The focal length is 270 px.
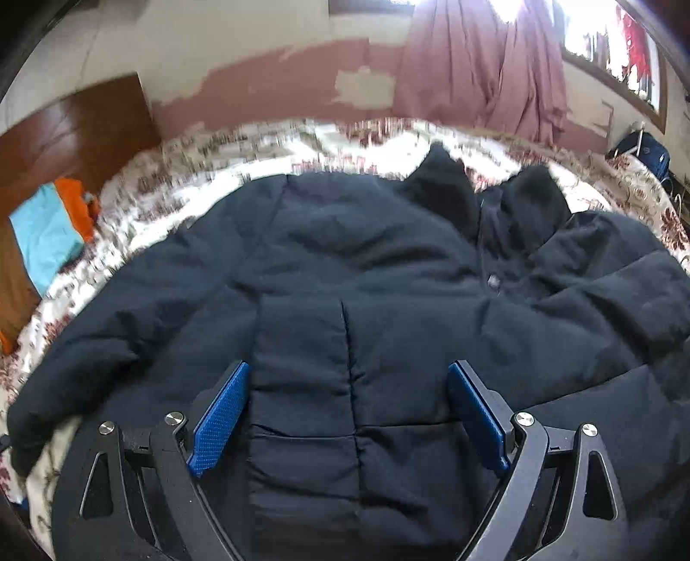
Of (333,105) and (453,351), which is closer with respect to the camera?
(453,351)

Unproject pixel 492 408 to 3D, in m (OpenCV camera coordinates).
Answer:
(0.050, 0.039, 0.076)

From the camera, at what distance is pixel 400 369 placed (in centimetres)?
12.5

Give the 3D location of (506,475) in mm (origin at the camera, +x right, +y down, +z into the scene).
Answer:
(42, 48, 49)

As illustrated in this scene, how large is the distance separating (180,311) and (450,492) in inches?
7.27

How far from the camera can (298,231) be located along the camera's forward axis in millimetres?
194

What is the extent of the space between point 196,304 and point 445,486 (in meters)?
0.178

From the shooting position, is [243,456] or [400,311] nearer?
[243,456]

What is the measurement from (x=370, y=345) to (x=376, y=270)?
0.066 m

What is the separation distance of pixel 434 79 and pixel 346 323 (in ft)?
3.178

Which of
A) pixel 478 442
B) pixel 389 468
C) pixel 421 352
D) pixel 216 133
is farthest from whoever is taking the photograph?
pixel 216 133

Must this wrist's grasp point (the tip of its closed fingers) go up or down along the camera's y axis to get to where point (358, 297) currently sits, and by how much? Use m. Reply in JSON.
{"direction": "up", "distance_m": 0.034}

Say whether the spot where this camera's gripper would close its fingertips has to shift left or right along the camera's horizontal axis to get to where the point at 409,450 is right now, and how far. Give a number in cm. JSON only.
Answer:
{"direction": "right", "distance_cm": 2.7}

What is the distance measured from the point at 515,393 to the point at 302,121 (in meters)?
0.819

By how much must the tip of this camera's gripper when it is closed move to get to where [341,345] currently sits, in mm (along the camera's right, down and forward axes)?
(-4, -11, 3)

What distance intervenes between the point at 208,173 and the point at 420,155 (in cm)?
55.2

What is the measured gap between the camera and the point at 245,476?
94mm

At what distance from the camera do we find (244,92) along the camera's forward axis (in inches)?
31.52

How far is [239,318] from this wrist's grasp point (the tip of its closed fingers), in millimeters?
73

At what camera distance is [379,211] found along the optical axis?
0.212m

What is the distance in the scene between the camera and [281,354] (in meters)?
0.127

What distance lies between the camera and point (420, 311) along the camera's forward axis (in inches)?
5.75

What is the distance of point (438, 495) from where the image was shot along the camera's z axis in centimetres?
8.8

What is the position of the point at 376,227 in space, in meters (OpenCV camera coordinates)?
(0.022, -0.050, 0.198)

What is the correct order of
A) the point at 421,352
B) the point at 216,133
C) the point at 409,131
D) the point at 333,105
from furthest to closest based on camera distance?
the point at 333,105, the point at 216,133, the point at 409,131, the point at 421,352

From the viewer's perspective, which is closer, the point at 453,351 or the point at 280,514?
the point at 280,514

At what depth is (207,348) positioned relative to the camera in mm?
136
